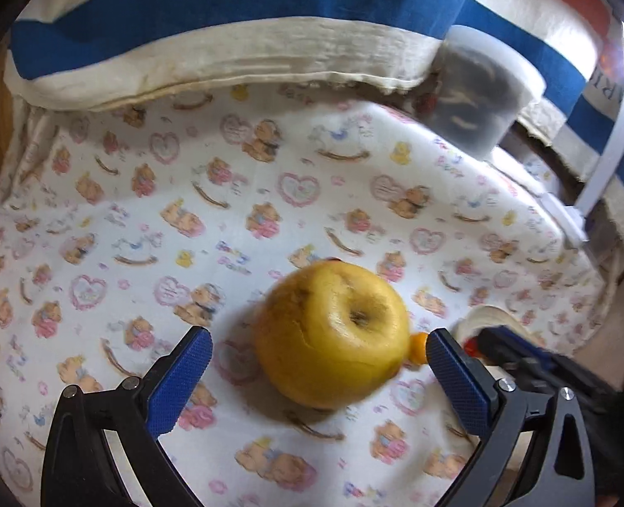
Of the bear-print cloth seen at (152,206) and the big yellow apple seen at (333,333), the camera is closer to the big yellow apple.
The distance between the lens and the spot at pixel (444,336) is 3.8 inches.
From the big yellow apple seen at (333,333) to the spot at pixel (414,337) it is 4.4 inches.
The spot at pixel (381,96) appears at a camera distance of 6.8 inches.
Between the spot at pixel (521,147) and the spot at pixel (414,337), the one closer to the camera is the spot at pixel (414,337).
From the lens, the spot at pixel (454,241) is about 8.9 inches away.
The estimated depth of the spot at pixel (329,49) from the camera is 4.5 inches.
